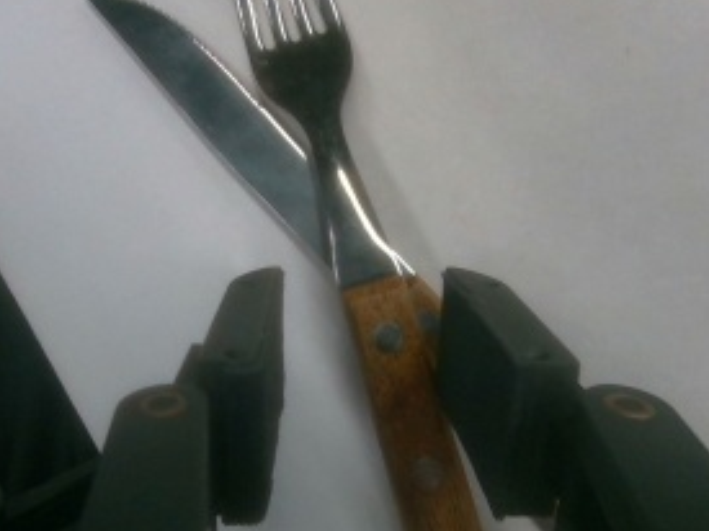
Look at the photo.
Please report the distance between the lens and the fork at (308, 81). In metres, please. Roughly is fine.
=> Looks like 0.13 metres.
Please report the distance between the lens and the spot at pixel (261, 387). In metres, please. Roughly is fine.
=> Looks like 0.07 metres.
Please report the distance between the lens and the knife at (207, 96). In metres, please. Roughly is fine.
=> Looks like 0.13 metres.
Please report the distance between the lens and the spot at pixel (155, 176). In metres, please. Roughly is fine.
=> Looks like 0.13 metres.
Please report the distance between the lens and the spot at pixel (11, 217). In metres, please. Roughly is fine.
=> Looks like 0.13 metres.
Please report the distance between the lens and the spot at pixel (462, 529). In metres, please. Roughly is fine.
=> Looks like 0.11 metres.
